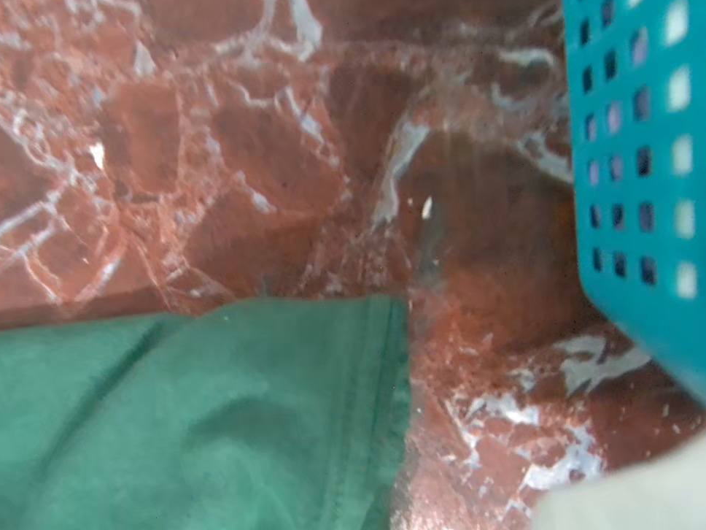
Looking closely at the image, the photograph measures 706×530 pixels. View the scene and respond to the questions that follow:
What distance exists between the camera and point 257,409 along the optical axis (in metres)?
0.15

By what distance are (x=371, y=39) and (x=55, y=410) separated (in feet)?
0.48

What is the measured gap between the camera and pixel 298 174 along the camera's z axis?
6.07 inches

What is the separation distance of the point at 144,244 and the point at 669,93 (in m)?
0.13

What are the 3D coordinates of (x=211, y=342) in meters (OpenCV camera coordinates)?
(-0.045, 0.023, 0.147)

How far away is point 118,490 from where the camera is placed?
0.14 m

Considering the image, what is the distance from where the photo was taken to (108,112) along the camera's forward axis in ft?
0.47

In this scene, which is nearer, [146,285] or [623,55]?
[623,55]

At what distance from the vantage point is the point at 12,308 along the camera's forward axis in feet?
0.46

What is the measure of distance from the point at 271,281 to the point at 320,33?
0.229ft

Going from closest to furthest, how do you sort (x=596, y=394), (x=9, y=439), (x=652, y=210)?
(x=652, y=210), (x=9, y=439), (x=596, y=394)

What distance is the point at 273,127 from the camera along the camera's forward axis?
15.2 cm

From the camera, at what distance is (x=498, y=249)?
0.540 ft

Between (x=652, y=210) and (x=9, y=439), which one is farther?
(x=9, y=439)

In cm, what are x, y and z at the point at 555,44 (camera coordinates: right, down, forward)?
(5.5, -5.8, 16.4)

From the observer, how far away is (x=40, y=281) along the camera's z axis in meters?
0.14

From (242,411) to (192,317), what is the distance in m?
0.03

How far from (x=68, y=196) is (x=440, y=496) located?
151 millimetres

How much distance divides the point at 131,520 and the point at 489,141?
0.16 m

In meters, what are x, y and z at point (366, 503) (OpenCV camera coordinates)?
(0.003, 0.071, 0.155)

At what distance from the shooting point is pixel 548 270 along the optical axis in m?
0.17

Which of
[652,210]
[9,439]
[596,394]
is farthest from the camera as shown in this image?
[596,394]
